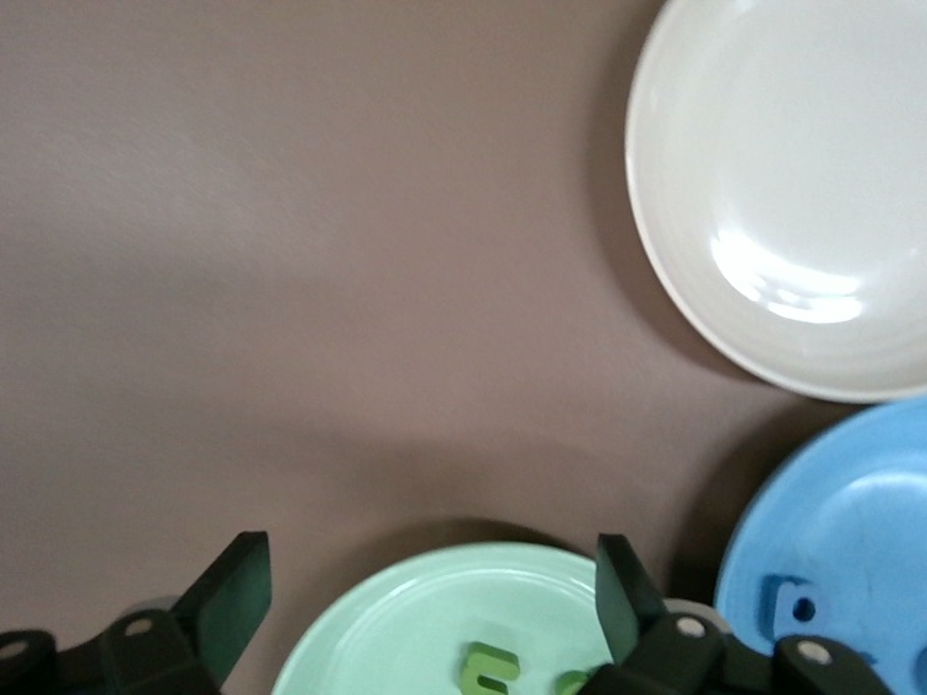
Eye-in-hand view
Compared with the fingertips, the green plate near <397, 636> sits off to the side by 0.021 m to the left.
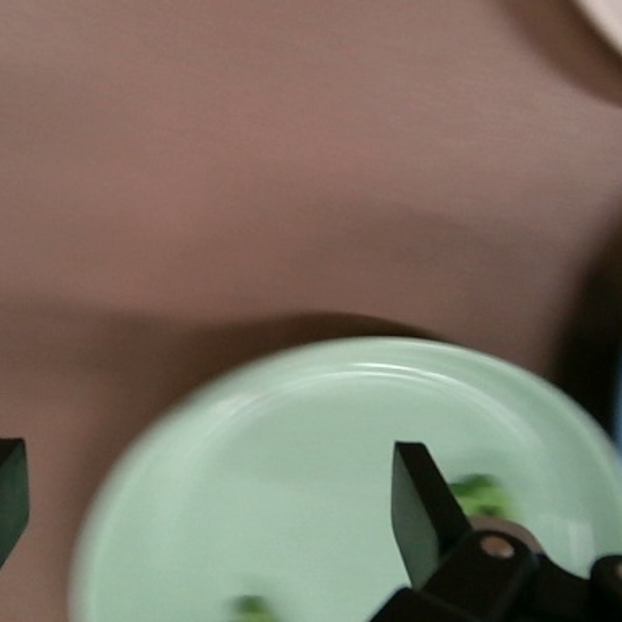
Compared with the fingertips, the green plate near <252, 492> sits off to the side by 0.012 m to the right.
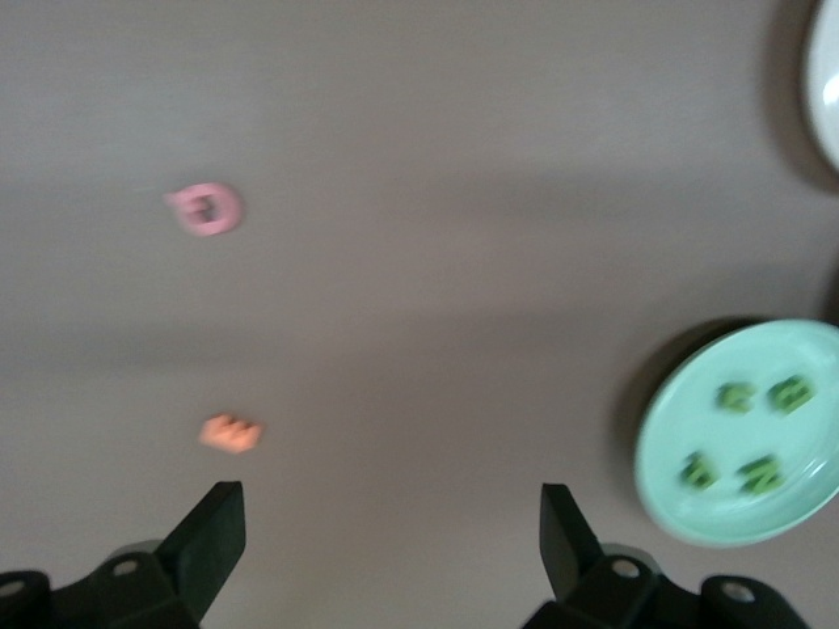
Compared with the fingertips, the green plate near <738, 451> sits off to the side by 0.278 m to the right.
